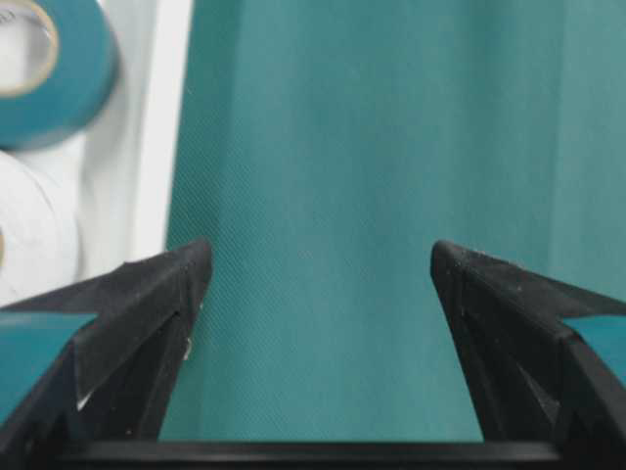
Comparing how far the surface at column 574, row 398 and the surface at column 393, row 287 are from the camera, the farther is the surface at column 393, row 287.
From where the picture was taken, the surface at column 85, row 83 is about 0.218 meters away.
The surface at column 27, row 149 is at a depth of 0.225 meters.
